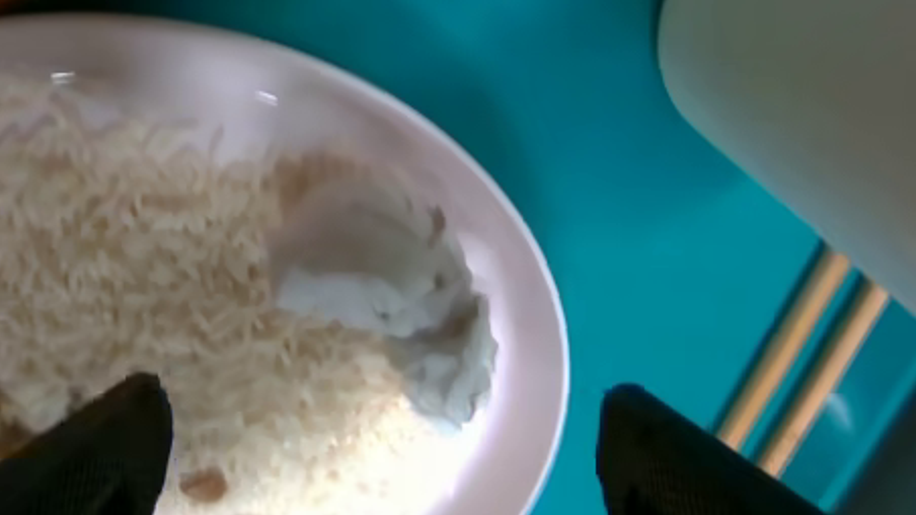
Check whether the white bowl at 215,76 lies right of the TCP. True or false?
False.
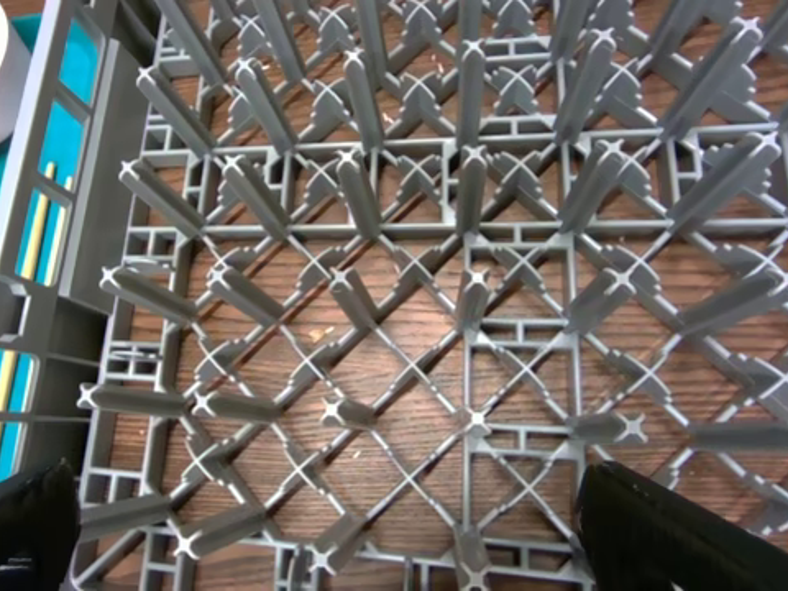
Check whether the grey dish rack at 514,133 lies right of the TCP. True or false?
True.
